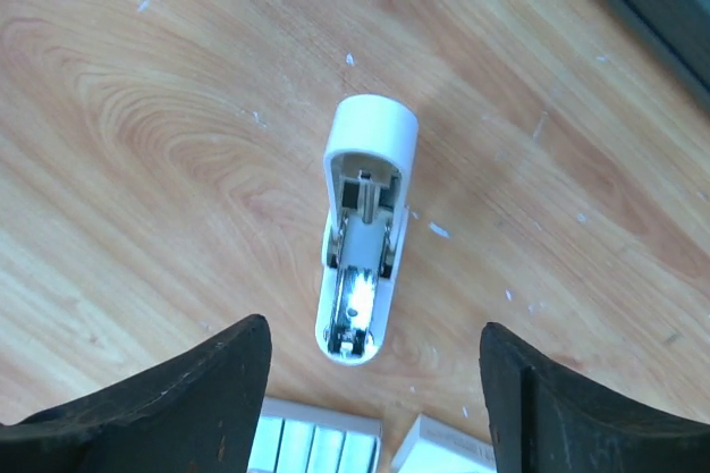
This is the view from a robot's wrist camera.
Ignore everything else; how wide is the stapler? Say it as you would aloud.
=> Three centimetres.
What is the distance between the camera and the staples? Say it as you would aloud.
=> Twenty centimetres.
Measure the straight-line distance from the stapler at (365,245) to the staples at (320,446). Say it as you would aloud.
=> Nine centimetres.
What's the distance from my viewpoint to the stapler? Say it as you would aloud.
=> Seventeen centimetres.
